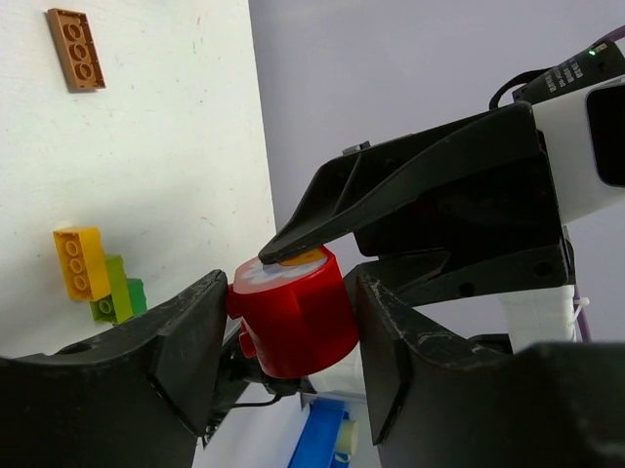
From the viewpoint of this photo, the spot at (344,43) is 0.684 meters away.
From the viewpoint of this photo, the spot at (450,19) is 0.620 meters away.
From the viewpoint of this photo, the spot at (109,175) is 0.386 meters away.
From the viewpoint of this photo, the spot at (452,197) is 0.183 meters away.
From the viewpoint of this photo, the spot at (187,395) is 0.096 meters away.
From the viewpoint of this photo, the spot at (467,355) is 0.069 meters away.
